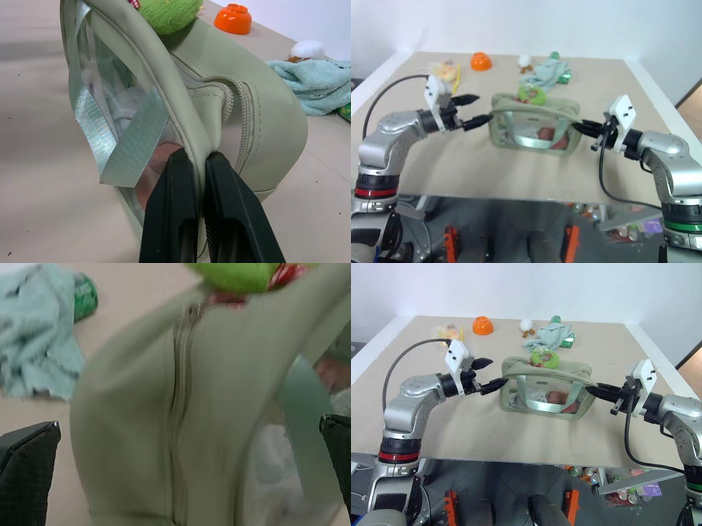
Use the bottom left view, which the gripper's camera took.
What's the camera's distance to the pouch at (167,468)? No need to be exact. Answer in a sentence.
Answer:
Measured from the camera, the pouch at (167,468) is 152 mm away.
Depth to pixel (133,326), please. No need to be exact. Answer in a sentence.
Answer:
From the lens, pixel (133,326) is about 153 mm away.
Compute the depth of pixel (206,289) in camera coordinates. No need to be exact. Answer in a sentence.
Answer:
In camera coordinates, pixel (206,289) has a depth of 179 mm.
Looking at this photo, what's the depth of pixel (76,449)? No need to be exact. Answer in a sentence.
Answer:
The distance between the lens and pixel (76,449) is 159 mm.
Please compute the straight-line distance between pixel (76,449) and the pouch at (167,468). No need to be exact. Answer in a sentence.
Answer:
In the real scene, pixel (76,449) and the pouch at (167,468) are separated by 40 mm, point to point.
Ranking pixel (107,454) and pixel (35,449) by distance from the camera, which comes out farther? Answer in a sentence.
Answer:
Between pixel (35,449) and pixel (107,454), the one that lies farther from the camera is pixel (107,454).
